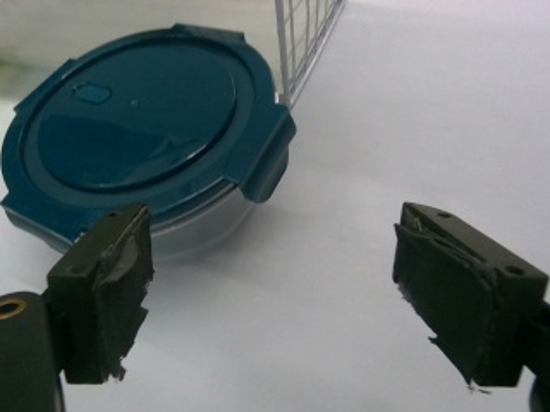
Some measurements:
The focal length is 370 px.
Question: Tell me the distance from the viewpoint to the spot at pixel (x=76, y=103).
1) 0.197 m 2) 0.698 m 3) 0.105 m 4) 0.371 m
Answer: 1

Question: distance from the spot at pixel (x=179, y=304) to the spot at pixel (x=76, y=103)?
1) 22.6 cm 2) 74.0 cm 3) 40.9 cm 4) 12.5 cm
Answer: 4

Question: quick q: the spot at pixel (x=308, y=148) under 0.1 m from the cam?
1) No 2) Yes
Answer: 1

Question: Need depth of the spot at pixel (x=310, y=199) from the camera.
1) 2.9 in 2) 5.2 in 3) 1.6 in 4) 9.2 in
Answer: 4

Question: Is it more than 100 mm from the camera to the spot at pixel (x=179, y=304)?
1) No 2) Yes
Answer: 2

